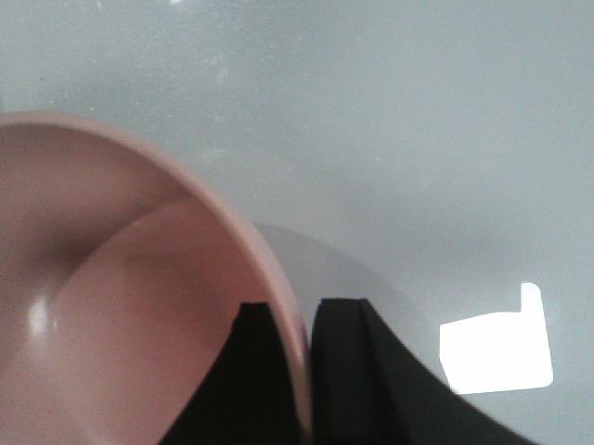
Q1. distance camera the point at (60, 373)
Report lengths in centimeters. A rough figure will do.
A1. 15 cm.

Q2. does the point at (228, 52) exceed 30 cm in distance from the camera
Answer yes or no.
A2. No.

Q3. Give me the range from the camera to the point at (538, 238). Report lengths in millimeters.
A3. 160 mm.

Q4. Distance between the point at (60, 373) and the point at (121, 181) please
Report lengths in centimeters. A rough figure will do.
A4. 7 cm.

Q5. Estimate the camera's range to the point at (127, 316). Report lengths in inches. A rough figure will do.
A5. 6 in.

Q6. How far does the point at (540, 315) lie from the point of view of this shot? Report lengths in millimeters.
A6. 162 mm.

